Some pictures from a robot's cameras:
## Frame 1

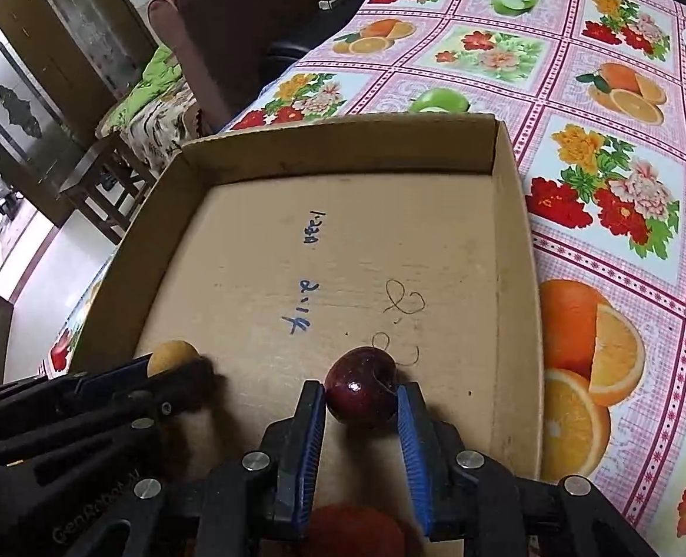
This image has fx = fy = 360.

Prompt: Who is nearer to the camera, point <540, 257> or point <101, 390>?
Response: point <101, 390>

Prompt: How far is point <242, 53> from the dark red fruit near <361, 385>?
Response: 52 inches

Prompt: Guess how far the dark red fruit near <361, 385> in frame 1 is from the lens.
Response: 5 inches

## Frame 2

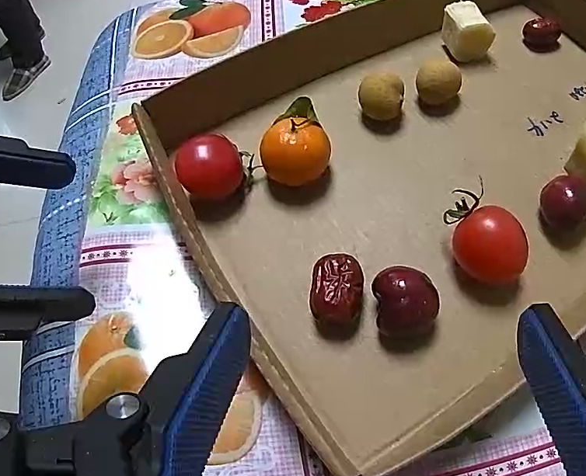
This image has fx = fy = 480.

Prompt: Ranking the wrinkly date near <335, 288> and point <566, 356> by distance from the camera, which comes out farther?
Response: the wrinkly date near <335, 288>

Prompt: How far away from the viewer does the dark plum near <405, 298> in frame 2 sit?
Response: 7 inches

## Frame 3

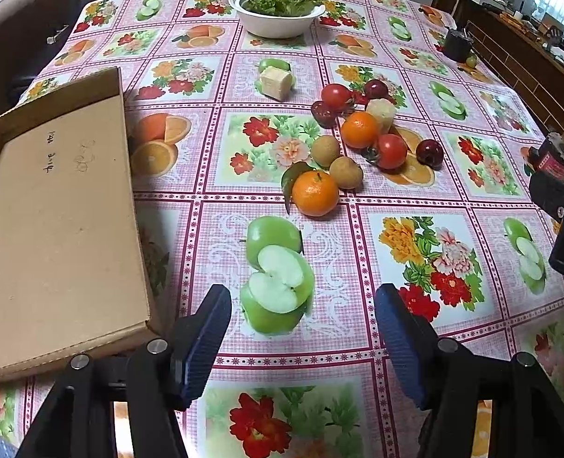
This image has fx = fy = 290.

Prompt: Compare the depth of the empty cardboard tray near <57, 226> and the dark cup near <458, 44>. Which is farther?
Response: the dark cup

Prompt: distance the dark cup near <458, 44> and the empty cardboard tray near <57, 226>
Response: 26 inches

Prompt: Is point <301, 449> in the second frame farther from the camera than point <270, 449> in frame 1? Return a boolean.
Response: true

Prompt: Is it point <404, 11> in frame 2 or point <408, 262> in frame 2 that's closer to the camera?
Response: point <408, 262> in frame 2

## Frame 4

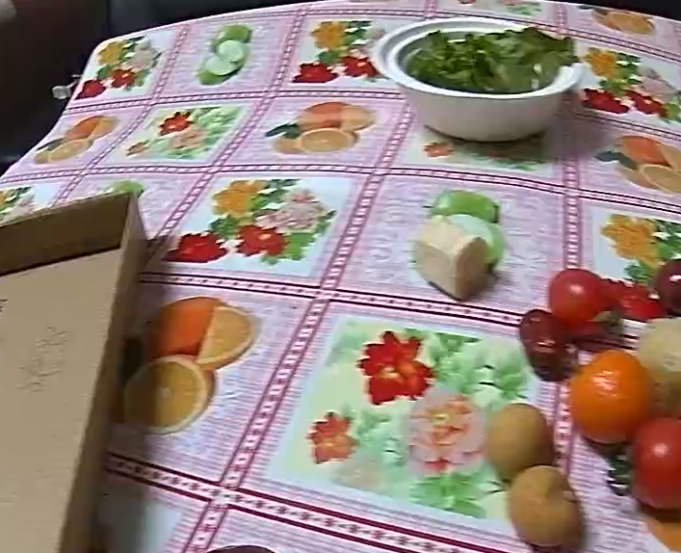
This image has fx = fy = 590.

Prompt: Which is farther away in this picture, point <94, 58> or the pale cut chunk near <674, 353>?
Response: point <94, 58>

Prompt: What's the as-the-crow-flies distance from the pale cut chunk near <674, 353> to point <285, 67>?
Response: 17 inches

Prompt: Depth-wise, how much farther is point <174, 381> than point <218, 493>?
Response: 2 inches

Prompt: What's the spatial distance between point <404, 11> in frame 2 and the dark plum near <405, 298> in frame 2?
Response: 8 inches

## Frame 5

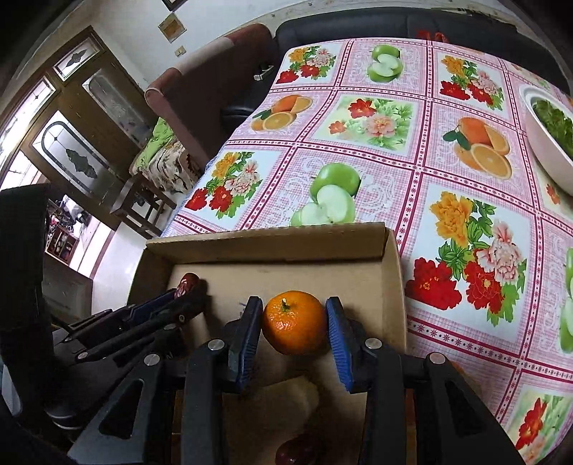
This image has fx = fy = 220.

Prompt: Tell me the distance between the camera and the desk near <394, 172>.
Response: 6 inches

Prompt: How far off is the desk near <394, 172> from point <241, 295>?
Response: 6 inches

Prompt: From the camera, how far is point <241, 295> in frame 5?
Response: 6 inches

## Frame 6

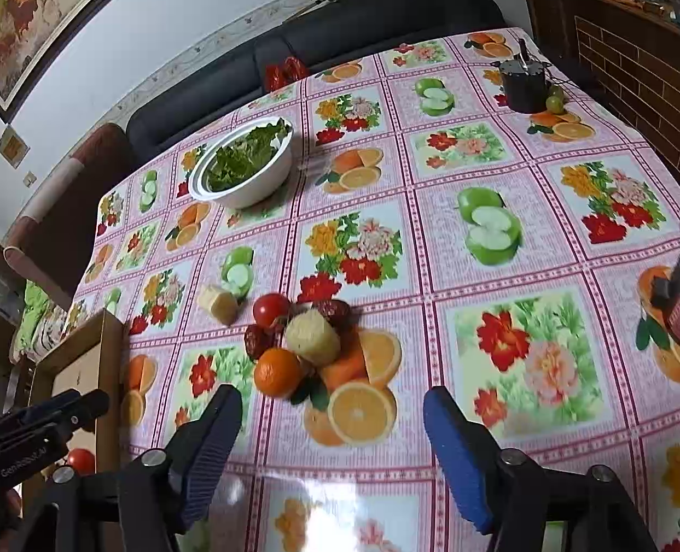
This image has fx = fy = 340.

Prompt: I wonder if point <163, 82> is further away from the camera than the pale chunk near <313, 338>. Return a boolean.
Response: true

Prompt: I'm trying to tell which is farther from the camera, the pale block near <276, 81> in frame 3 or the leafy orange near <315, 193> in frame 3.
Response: the pale block

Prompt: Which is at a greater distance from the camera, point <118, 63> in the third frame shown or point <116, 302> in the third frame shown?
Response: point <118, 63> in the third frame shown

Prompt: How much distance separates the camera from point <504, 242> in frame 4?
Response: 13 inches

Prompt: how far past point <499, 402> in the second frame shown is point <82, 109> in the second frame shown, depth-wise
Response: 6 inches

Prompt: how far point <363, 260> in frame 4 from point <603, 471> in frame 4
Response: 7 inches

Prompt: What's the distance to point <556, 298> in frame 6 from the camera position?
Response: 8 inches

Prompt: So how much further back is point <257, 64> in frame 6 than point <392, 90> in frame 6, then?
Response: 31 inches

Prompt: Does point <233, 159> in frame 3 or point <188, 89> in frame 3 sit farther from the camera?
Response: point <188, 89> in frame 3

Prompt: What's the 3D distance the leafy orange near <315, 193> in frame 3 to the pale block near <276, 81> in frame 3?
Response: 6 inches

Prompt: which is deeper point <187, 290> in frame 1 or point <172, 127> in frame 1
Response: point <172, 127> in frame 1

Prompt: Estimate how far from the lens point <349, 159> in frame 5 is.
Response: 7 inches

